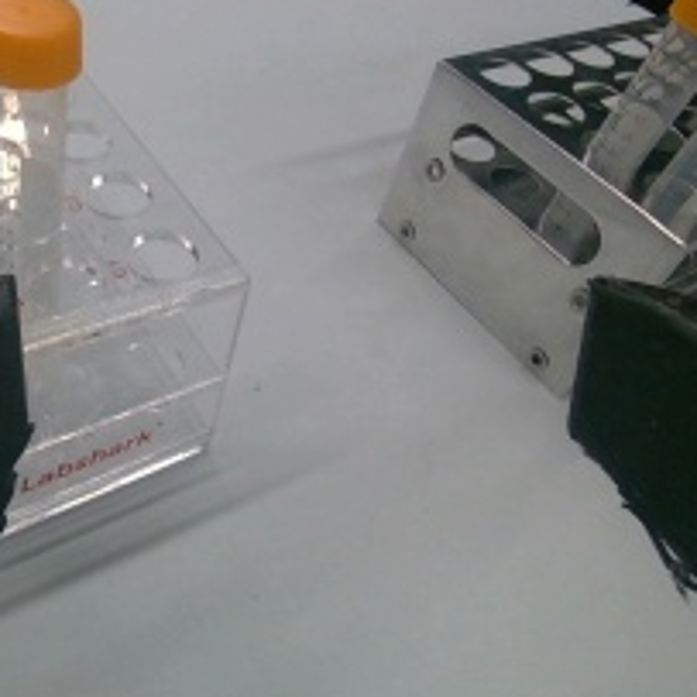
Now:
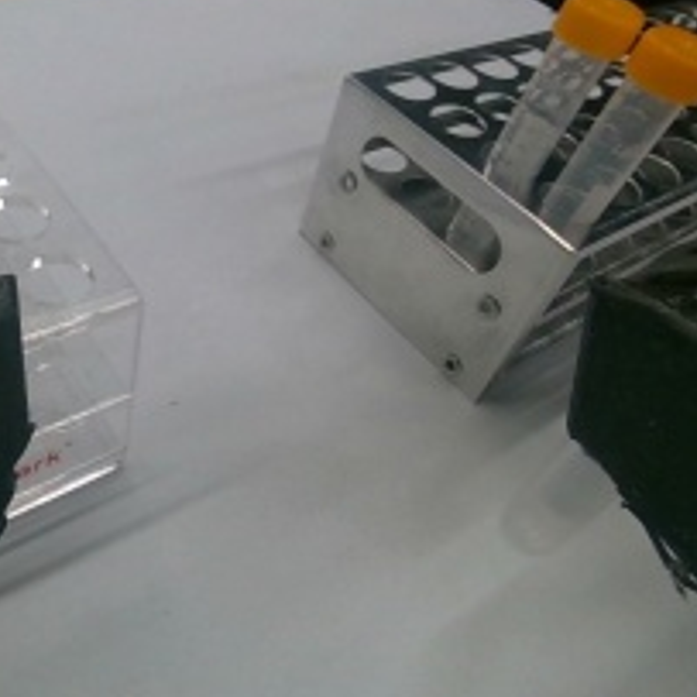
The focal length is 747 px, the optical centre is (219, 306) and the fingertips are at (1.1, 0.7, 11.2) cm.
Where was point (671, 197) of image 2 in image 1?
out of view
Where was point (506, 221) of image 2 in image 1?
[607, 212]
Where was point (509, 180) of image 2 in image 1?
[611, 170]
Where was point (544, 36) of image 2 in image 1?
[636, 25]
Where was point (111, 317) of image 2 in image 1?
[217, 295]
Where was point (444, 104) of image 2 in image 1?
[541, 91]
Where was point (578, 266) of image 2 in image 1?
[683, 260]
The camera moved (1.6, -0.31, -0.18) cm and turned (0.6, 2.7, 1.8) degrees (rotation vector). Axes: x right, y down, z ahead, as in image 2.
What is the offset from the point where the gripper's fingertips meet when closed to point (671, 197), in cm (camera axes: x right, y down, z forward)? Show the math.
Same point in image 1: out of view, so can't triangulate
Depth ≈ 23.9 cm
Right of the camera = (x − centre x) × depth ÷ focal length = (671 − 219) × 23.9 ÷ 747 = 14.5 cm
Down from the camera = (y − centre y) × depth ÷ focal length = (197 − 306) × 23.9 ÷ 747 = -3.5 cm
From the fingertips = (right, down, depth) − fingertips = (14.5, -3.5, 23.9) − (1.1, 0.7, 11.2) = (13.4, -4.2, 12.7) cm
If I closed now, would that point be between the fingertips? no
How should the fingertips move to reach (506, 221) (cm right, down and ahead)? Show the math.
Same point in image 1: (607, 212)
Lens distortion: small
Corrected for the turn = (607, 212) rotated by (-0.6, -2.7, -1.8) degrees = (560, 211)
Shift in x = 560 − 506 = 54 px
Pixels from centre = 560 − 219 = 341 px
Depth = (focal length × move right − pixels from centre × move ahead) ÷ shift = (747 × 1.6 − 341 × (-0.18)) ÷ 54 = (1195.2 − (-61.38)) ÷ 54 = 1256.58 ÷ 54 = 23.3 cm
Right of the camera = (x − centre x) × depth ÷ focal length = (506 − 219) × 23.3 ÷ 747 = 9.0 cm
Down from the camera = (y − centre y) × depth ÷ focal length = (221 − 306) × 23.3 ÷ 747 = -2.7 cm
From the fingertips = (right, down, depth) − fingertips = (9.0, -2.7, 23.3) − (1.1, 0.7, 11.2) = (7.9, -3.4, 12.1) cm
If I closed now, would that point be between the fingertips? no
